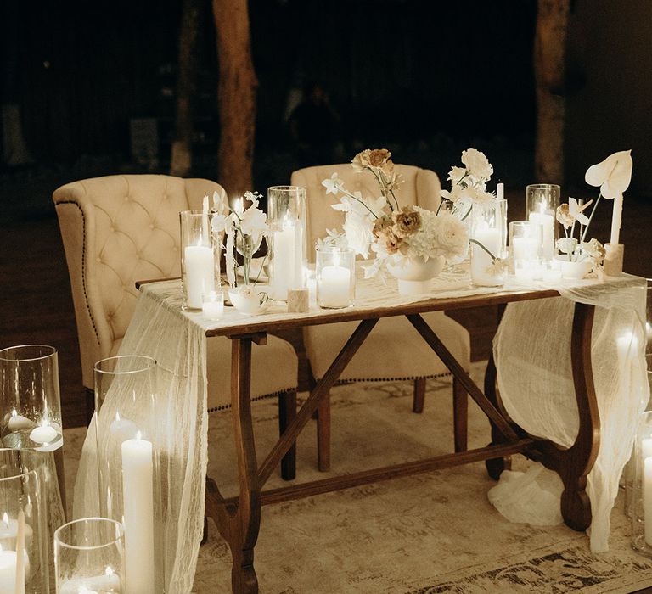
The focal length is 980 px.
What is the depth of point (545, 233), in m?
2.836
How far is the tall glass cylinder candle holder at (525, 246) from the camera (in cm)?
276.0
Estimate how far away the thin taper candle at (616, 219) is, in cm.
275.6
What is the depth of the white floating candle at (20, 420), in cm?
247.1
